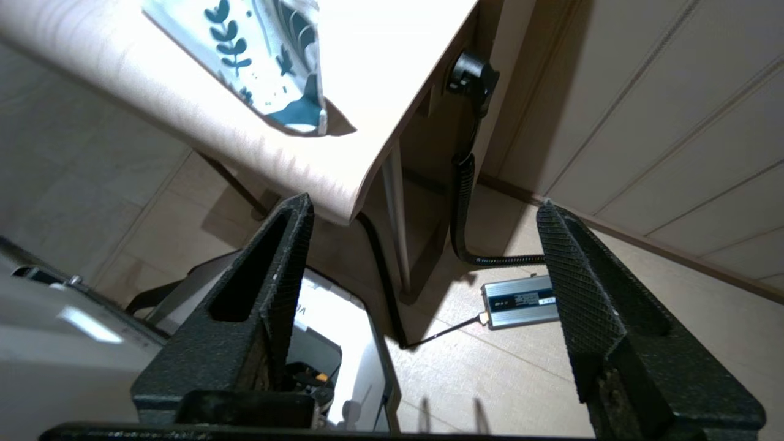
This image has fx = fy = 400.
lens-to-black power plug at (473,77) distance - 30 centimetres.
